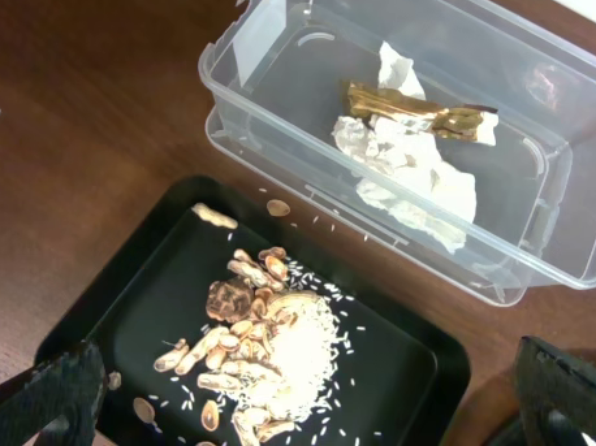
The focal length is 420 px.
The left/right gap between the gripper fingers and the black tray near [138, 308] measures 14 centimeters left.
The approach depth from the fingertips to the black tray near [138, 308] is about 19 centimeters.
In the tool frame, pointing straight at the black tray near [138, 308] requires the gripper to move down.
